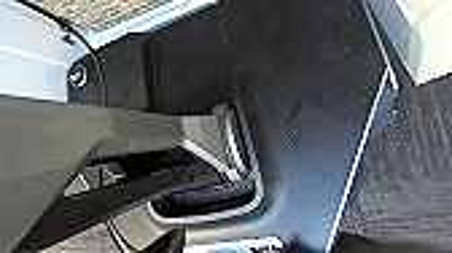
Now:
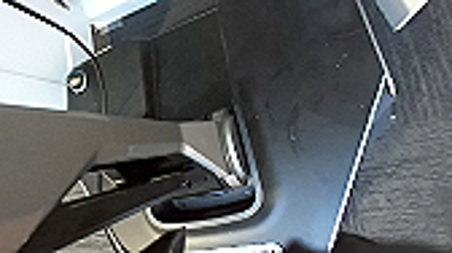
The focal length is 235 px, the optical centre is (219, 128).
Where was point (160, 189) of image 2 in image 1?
[159, 184]
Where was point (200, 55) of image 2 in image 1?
[200, 49]
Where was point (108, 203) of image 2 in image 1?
[108, 197]
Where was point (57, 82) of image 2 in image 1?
[58, 77]
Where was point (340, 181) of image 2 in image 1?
[340, 178]
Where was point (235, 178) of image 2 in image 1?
[235, 173]
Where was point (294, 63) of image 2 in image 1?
[295, 57]
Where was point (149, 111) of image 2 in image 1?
[149, 106]
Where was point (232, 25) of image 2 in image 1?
[233, 18]
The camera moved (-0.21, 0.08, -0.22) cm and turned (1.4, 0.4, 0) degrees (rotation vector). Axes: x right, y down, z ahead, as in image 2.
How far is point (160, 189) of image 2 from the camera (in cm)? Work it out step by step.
In image 1: (159, 184)
Lens distortion: small
Without the rotation = (159, 184) rotated by (-1.4, -0.4, 0) degrees = (157, 190)
Disparity in x = 157 - 160 = -3 px, too small to triangulate
Depth by eye ≈ 21.5 cm
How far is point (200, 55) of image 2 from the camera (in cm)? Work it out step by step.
In image 1: (200, 49)
Lens distortion: small
Without the rotation = (200, 49) rotated by (-1.4, -0.4, 0) degrees = (199, 55)
Disparity in x = 199 - 200 = -1 px, too small to triangulate
Depth by eye ≈ 50.9 cm
